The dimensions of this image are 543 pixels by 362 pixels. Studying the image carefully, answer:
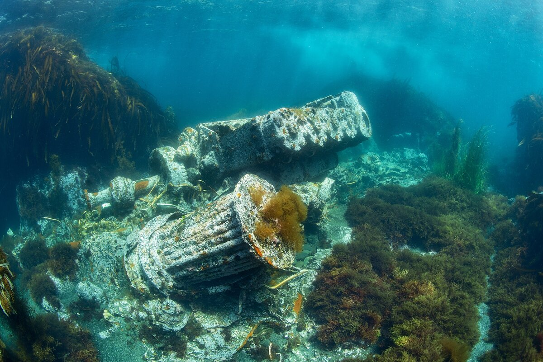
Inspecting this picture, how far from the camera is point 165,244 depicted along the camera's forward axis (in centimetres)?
380

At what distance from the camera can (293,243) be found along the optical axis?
3393 millimetres

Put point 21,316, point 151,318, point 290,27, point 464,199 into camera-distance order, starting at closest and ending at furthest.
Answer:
point 21,316 → point 151,318 → point 464,199 → point 290,27

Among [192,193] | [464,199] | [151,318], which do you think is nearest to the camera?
[151,318]

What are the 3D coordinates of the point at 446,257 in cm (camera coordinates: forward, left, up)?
(549, -409, -180)

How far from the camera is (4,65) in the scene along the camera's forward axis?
31.5 feet

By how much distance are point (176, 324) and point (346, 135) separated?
5.74 m

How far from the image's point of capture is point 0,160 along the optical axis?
943cm

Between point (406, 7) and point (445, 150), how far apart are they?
18963 mm

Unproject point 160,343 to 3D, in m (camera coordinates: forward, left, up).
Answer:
(3.86, 1.82, -2.67)

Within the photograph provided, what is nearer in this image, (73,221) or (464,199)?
(73,221)

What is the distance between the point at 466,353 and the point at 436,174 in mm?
10558

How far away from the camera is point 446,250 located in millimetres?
6012

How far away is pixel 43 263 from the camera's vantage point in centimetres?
545

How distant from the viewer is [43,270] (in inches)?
201

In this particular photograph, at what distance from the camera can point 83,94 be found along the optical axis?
8.90 metres

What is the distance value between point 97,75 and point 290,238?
1077 cm

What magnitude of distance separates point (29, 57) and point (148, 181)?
8692 millimetres

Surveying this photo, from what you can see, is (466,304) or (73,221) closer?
(466,304)

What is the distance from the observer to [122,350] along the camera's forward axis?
12.5 ft

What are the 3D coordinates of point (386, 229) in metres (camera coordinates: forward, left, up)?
(6.70, -3.27, -1.39)

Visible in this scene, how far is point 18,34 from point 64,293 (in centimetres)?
1222

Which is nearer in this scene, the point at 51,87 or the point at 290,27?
the point at 51,87
